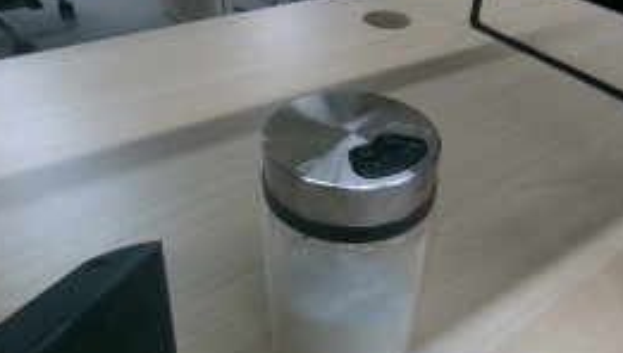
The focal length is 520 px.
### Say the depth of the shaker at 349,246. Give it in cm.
18.4

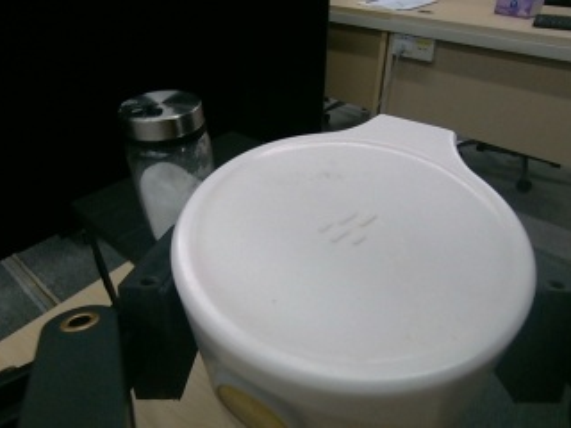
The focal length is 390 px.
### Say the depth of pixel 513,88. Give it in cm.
156.1

